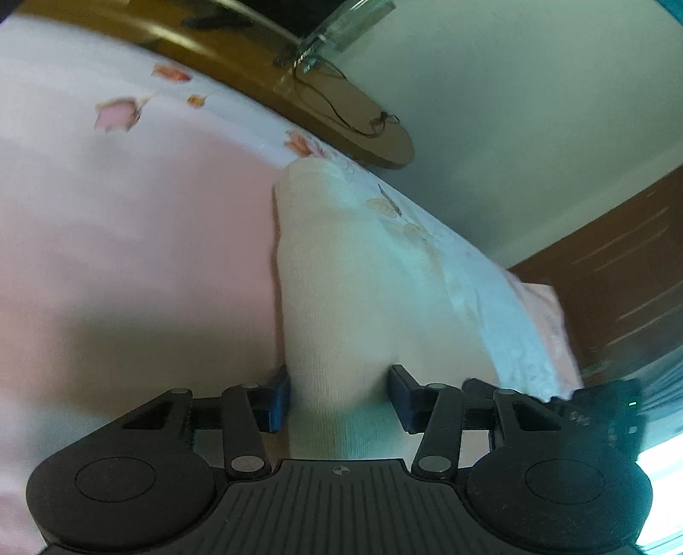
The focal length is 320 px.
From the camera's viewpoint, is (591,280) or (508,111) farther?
(591,280)

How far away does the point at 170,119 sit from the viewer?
0.158 metres

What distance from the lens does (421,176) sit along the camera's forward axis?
1198 millimetres

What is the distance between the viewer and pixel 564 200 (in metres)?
1.341

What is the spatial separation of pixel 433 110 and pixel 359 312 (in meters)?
1.069

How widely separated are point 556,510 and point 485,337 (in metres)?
0.372

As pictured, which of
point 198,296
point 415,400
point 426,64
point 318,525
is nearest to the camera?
point 318,525

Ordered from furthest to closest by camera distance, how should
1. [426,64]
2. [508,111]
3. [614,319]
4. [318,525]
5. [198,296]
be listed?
[614,319] → [508,111] → [426,64] → [198,296] → [318,525]

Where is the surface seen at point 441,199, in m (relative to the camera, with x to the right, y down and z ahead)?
(0.445, -0.438, 1.318)

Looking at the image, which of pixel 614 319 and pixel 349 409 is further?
pixel 614 319

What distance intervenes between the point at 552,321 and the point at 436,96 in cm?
79.6

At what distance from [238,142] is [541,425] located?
9.08 inches

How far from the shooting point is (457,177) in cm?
121.3

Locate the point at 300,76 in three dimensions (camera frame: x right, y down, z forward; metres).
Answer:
(-0.088, -0.481, 0.569)

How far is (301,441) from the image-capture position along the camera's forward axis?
122 mm

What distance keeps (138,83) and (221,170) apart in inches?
3.91

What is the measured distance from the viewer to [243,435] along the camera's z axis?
0.074m

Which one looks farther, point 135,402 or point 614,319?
point 614,319

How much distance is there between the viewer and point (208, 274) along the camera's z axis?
0.458 ft

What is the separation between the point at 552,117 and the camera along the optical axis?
0.916 meters

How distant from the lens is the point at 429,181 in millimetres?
1225

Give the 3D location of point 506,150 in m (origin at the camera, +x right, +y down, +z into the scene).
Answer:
(0.683, -0.610, 1.084)

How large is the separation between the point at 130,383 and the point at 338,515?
3.50 inches
